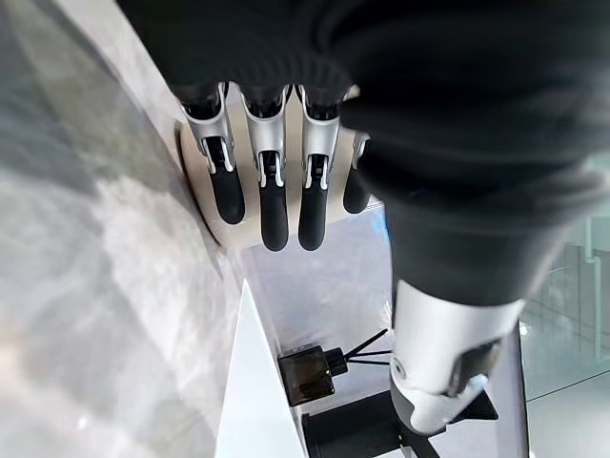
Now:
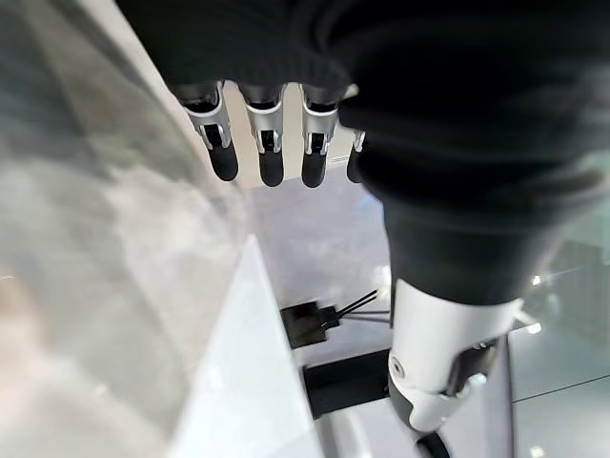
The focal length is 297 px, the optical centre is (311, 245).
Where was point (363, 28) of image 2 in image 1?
on the gripper
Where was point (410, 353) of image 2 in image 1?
on the gripper
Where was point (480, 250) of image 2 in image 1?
on the gripper
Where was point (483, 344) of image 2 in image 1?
on the gripper
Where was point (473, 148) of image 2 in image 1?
on the gripper
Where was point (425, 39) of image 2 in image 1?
on the gripper
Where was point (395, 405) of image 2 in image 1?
on the gripper
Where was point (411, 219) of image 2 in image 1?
on the gripper
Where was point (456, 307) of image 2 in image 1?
on the gripper
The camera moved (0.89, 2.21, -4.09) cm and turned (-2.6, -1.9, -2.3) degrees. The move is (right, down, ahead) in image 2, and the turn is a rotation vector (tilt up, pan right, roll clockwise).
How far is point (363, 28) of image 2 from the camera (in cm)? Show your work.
Same point in image 1: it moves with the camera, so can't triangulate
Estimated depth ≈ 4.8 cm
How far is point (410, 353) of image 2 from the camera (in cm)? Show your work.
Same point in image 1: it moves with the camera, so can't triangulate
Estimated depth ≈ 8.6 cm
